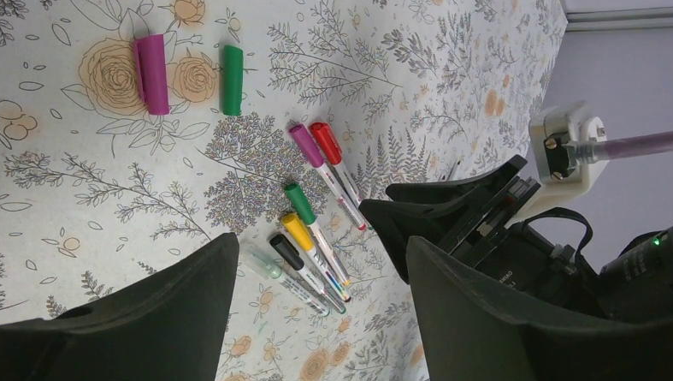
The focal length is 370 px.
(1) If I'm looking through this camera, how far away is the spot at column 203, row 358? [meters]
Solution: 0.106 meters
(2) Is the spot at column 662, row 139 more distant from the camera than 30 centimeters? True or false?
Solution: false
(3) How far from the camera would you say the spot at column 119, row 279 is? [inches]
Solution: 8.5 inches
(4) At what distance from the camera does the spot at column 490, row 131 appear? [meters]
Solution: 0.570 meters
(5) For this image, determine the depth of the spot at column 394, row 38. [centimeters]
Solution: 34.7 centimeters
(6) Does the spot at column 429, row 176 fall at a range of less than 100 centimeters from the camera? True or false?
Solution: true
